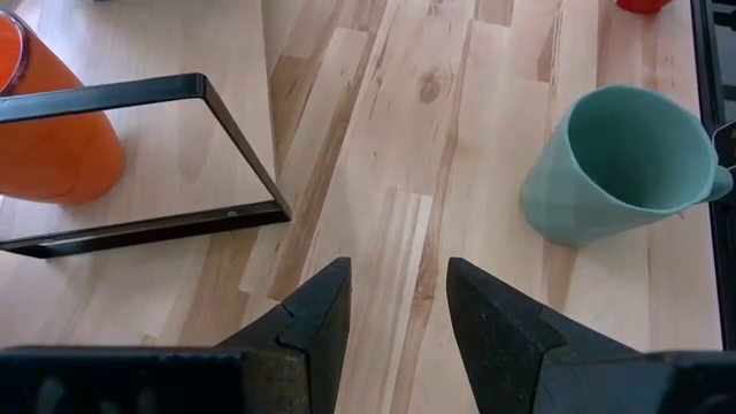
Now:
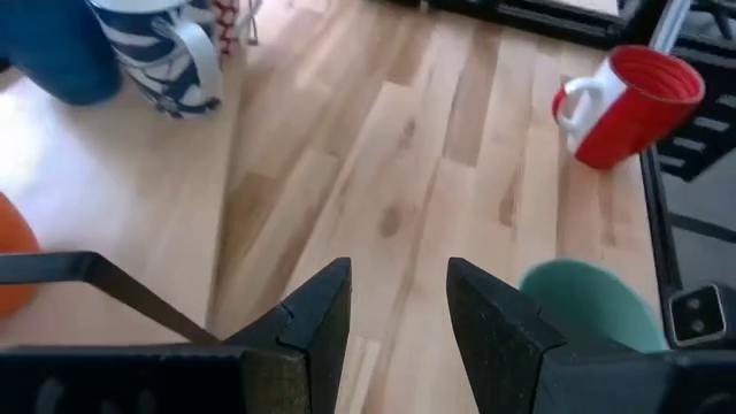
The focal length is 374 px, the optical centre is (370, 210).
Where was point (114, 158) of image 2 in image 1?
[154, 48]
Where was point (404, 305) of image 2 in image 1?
[450, 163]
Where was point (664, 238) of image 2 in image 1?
[710, 78]
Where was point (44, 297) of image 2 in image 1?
[131, 173]
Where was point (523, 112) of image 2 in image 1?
out of view
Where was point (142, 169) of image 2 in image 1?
[183, 56]
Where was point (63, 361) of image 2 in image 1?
on the gripper
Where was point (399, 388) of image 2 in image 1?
[454, 232]
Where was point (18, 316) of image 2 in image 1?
[115, 193]
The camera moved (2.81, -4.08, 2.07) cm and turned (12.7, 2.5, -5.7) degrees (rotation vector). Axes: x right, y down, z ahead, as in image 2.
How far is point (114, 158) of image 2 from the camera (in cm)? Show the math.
Same point in image 1: (154, 48)
Lens distortion: small
Without the rotation = (154, 48) rotated by (-12.7, -2.5, 5.7) degrees = (161, 117)
Parallax in x = 161 - 114 = 47 px
Pixels from centre = 161 - 370 = -209 px
Depth = (focal length * move right - pixels from centre * move ahead) / parallax = (374 * 2.81 - (-209) * 2.07) / 47 = (1050.94 - (-432.63)) / 47 = 1483.57 / 47 = 31.6 cm
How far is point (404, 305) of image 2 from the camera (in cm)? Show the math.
Same point in image 1: (450, 163)
Lens distortion: small
Without the rotation = (450, 163) rotated by (-12.7, -2.5, 5.7) degrees = (433, 253)
Parallax in y = 253 - 305 = -52 px
Pixels from centre = 253 - 210 = 43 px
Depth = (focal length * move down - pixels from centre * move ahead) / parallax = (374 * (-4.08) - 43 * 2.07) / (-52) = (-1525.92 - 89.01) / (-52) = -1614.93 / (-52) = 31.1 cm
